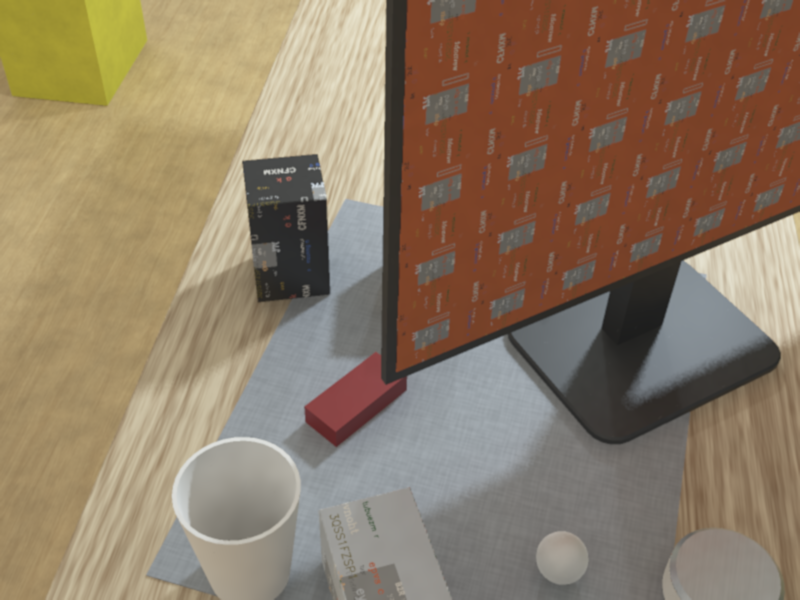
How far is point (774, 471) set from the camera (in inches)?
34.15

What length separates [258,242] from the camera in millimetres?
939

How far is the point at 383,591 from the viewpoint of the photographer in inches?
27.45

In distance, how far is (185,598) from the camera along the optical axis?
2.532ft

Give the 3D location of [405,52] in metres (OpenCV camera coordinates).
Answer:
(0.003, -0.142, 0.581)

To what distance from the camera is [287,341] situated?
0.959 metres

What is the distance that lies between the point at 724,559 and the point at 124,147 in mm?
1728

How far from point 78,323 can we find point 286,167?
998 millimetres

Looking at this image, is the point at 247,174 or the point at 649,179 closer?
the point at 649,179

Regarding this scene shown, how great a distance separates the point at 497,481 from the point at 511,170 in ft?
0.949

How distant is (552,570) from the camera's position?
2.504ft

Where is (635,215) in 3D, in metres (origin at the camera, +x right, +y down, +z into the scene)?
(0.189, -0.068, 0.808)

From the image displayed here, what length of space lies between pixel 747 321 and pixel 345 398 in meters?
0.401

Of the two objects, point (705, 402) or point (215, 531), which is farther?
point (705, 402)

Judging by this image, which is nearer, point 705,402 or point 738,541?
point 738,541

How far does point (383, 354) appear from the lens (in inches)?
30.12

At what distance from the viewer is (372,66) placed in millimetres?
1301
